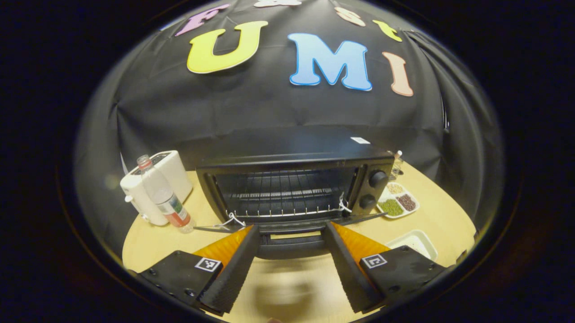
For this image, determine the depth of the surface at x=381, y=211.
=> 11.6 inches
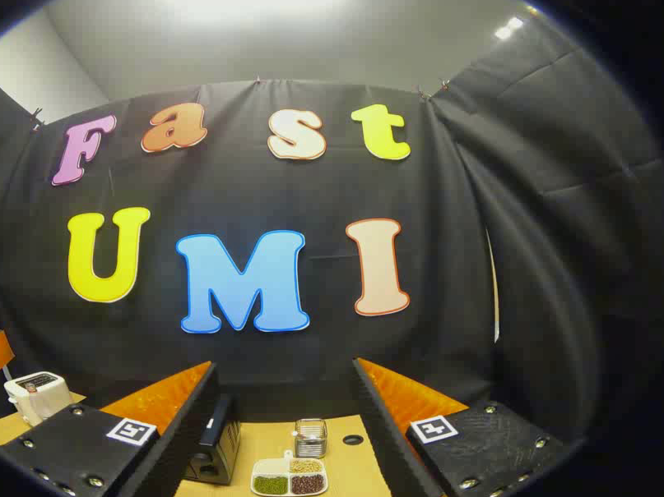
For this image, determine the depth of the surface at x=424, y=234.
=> 34.9 inches
